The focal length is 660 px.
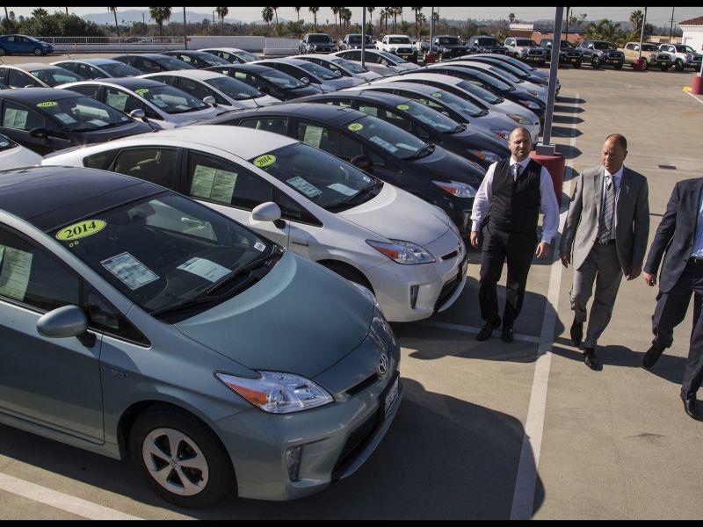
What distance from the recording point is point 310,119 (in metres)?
7.51

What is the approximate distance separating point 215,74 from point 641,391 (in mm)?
11044

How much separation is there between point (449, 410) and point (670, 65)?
39.9m

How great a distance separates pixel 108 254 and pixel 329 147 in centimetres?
416

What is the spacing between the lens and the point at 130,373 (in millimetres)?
3420

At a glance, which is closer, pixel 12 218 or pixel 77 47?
pixel 12 218

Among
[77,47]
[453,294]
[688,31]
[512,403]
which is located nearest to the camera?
[512,403]

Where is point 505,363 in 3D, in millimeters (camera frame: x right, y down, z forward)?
(1241, 802, 5316)

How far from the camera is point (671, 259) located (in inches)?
187

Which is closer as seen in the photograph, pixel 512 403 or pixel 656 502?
pixel 656 502

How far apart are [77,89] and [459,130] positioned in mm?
6652

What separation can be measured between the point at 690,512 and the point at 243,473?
245 cm

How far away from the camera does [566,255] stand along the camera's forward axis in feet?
17.3

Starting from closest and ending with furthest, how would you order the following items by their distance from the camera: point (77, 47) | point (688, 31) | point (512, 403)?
point (512, 403) → point (77, 47) → point (688, 31)

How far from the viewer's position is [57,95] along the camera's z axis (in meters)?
9.81

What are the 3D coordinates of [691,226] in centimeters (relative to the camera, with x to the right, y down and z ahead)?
(237, -26, 461)

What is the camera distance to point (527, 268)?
17.7 feet

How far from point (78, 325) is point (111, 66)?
14.1 metres

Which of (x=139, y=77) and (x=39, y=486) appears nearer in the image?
(x=39, y=486)

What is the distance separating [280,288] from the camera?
4086 millimetres

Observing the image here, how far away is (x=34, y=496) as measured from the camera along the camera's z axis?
3719 mm

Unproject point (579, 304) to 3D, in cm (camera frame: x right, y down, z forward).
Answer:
(186, 33, 539)

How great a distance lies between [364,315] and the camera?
4145 mm
